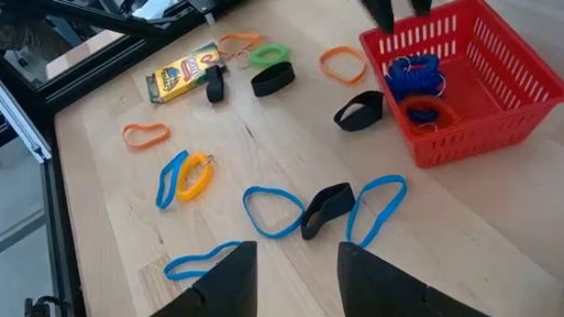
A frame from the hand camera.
In which direction and by how much should the end effector translate sideways to align with the blue coil at [410, 75]?
A: 123 mm left
B: 123 mm right
-> B
How should the TCP move vertically in its camera image, up or down, to point straight at the blue coil at [410, 75]?
A: down
B: up
-> B
What's the fingertip-to-target distance if the target is the yellow coil at [197, 175]?
A: 298 mm
B: 109 mm
C: 66 mm
D: 180 mm
-> A
Tell me whether the jaws would still fall short of the blue coil at [410, 75] once pushed 500 mm along their axis.
A: No
B: Yes
-> A
Left or right: which way must the jaws travel to line up with the black clip at [328, 207]?
A: right
B: left
-> A
How far does the hand need to go straight ahead to be even with the black clip at [328, 207]?
A: 617 mm
B: 184 mm
C: 412 mm
D: 276 mm
-> B
